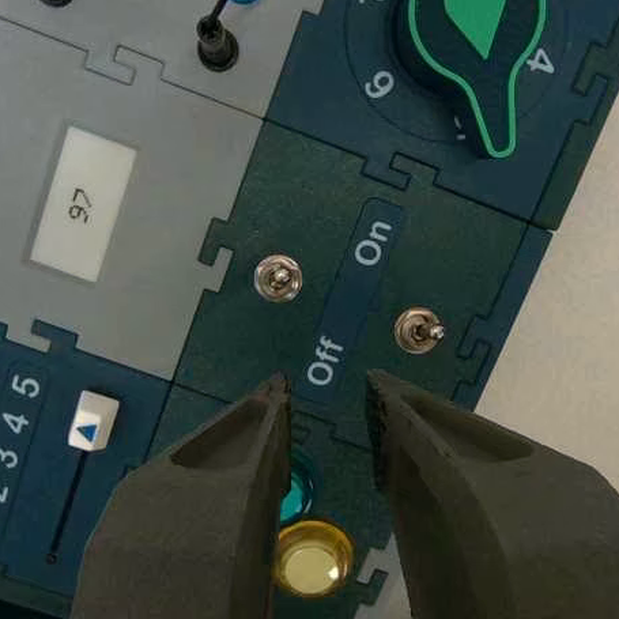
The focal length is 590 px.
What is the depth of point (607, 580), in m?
0.069
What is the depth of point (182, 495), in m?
0.079
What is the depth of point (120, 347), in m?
0.209
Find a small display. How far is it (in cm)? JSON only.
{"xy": [82, 208], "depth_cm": 20.1}
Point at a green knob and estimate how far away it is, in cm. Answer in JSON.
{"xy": [475, 34], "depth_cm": 17.8}
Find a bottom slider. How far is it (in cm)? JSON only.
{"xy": [94, 419], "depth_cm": 20.0}
